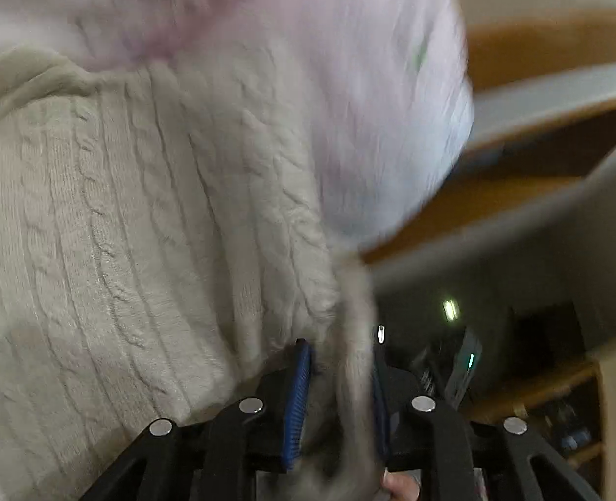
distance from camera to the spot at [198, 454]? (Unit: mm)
74 mm.
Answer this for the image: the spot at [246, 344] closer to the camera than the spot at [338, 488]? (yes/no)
No.
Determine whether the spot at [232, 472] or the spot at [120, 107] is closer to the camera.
The spot at [232, 472].
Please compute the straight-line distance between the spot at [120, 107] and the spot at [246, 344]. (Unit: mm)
141 mm.
